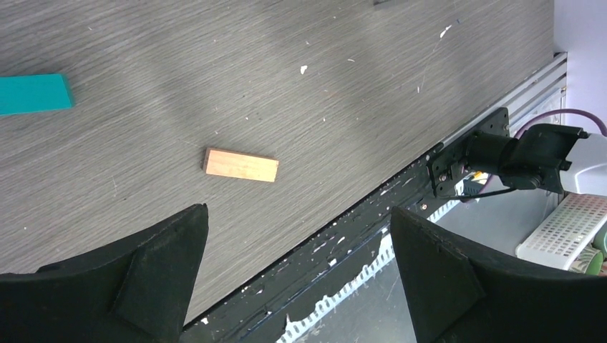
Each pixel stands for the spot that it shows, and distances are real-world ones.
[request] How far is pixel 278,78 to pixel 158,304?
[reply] Roughly 26.9 centimetres.
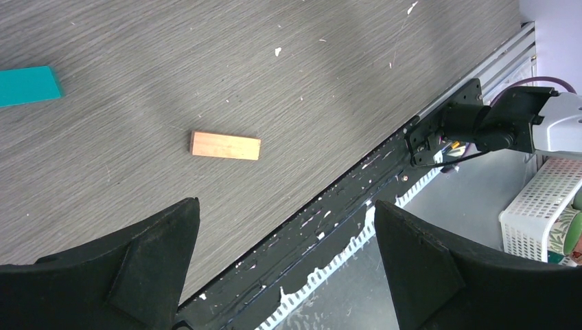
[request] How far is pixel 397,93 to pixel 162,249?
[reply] Roughly 42.9 centimetres.
